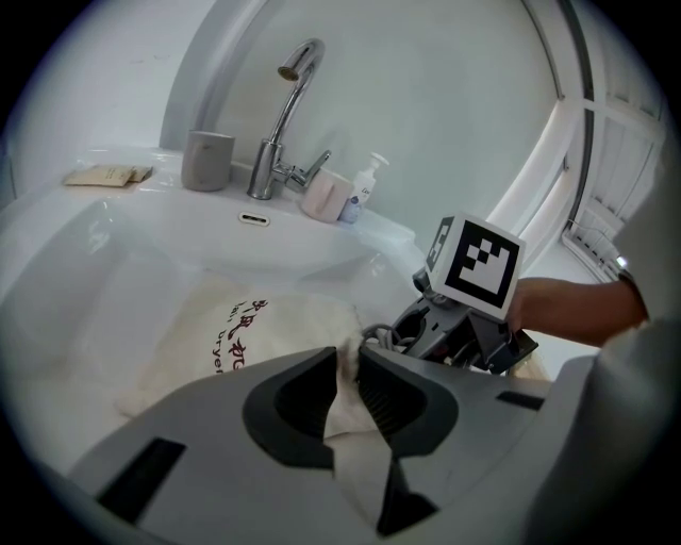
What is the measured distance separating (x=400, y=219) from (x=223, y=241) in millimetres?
645

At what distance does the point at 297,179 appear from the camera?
27.1 cm

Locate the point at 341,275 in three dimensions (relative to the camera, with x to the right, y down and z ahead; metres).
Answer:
(-0.008, 0.011, 0.403)

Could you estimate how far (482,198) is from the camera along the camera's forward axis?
2.439ft

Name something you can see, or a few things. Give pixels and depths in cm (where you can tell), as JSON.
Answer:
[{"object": "pink container", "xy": [325, 195], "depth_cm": 27.7}, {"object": "soap bottle", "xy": [366, 186], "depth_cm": 33.0}, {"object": "chrome faucet", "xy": [282, 117]}, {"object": "grey cup", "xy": [209, 160]}]

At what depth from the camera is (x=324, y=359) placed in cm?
8.7

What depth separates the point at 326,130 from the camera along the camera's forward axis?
376 millimetres

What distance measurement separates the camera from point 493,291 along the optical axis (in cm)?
9.1

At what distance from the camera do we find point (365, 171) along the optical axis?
320mm

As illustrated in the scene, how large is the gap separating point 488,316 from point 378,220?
43.2cm

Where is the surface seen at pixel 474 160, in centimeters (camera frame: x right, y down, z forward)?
(62.3, -53.3, 55.3)

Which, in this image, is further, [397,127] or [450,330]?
[397,127]

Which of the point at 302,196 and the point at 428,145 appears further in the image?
the point at 428,145

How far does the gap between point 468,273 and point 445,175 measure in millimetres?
734

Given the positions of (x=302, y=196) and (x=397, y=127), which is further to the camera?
(x=397, y=127)

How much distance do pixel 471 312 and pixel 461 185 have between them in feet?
2.817

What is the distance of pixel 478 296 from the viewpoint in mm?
94

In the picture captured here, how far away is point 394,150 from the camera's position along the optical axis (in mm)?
464
